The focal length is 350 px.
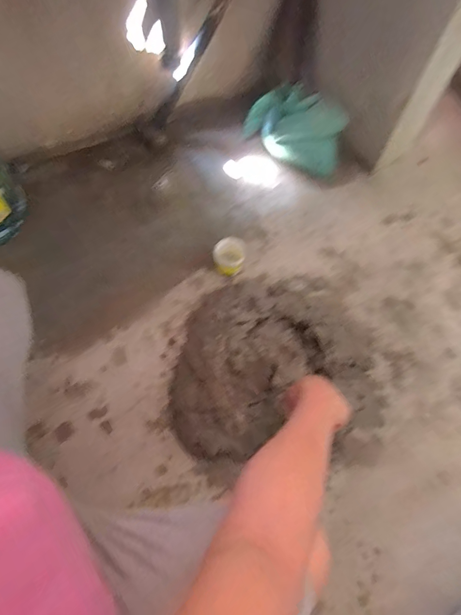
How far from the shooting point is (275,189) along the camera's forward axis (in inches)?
43.83

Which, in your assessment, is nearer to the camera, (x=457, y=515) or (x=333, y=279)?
(x=457, y=515)

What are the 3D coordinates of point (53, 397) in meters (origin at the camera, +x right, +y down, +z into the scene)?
(-0.405, 0.206, 0.805)

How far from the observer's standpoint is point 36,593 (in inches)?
8.15

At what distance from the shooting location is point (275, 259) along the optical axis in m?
0.991

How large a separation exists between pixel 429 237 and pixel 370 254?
0.688ft

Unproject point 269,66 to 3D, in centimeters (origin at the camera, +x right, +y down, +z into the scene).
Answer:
(12.6, -76.7, 111.7)

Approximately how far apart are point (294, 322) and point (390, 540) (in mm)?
487

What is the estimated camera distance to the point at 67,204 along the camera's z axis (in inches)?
42.95

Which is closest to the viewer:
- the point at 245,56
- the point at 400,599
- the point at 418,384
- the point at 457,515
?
the point at 400,599

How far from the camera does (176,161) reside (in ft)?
3.843

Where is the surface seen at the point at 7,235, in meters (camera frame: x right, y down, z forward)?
(-0.619, -0.201, 0.973)

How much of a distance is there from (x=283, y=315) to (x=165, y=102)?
32.17 inches

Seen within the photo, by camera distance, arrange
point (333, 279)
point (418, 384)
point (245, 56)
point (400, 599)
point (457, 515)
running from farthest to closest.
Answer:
1. point (245, 56)
2. point (333, 279)
3. point (418, 384)
4. point (457, 515)
5. point (400, 599)

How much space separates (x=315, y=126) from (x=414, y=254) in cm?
47.0

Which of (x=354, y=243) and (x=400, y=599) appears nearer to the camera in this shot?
(x=400, y=599)

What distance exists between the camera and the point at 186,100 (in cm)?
115.2

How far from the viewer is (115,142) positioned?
118.1 centimetres

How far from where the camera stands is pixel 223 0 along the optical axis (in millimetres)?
946

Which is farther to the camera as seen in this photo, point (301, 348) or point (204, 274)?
point (204, 274)

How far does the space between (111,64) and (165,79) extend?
0.158 m

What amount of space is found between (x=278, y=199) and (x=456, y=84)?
853mm

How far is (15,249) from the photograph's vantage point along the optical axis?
100.6 cm
